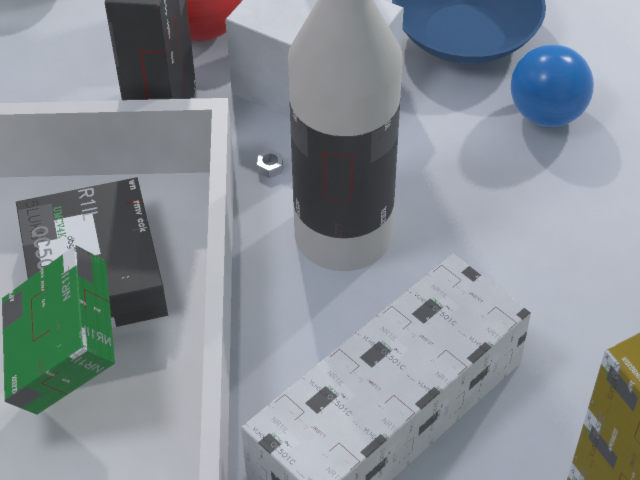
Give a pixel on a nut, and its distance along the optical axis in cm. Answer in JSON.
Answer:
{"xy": [270, 158], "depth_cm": 106.1}

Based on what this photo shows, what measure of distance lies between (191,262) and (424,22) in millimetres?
323

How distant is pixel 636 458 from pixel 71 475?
421mm

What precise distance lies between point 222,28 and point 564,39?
298mm

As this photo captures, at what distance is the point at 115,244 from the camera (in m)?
0.961

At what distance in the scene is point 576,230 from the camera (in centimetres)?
101.9

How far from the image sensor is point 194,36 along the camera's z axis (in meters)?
1.125

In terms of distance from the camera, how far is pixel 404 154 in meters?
1.069

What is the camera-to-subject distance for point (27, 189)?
41.14 inches

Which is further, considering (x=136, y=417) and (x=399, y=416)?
(x=136, y=417)

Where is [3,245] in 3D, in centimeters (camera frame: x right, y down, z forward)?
(-24.3, 0.4, 101.0)

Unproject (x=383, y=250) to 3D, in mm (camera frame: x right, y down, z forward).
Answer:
(48, 8, 1001)

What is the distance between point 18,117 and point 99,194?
3.40 inches

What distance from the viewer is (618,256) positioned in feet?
3.291

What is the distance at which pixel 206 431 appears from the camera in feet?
2.709

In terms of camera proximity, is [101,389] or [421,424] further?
[101,389]

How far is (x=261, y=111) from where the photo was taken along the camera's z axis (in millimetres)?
1100
